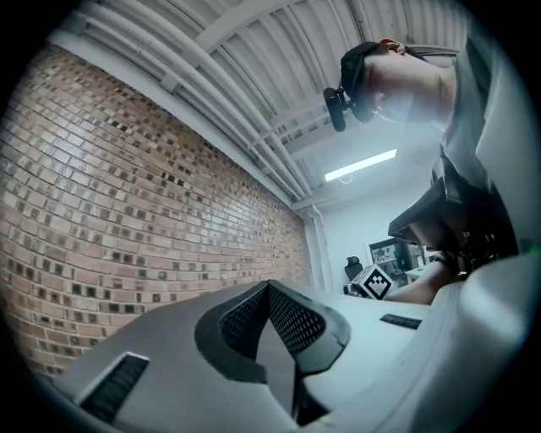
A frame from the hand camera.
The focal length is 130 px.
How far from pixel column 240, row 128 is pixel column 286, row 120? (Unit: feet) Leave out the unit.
1.8
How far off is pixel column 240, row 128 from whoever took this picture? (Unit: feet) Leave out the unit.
4.2
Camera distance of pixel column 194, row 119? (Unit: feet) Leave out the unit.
3.3
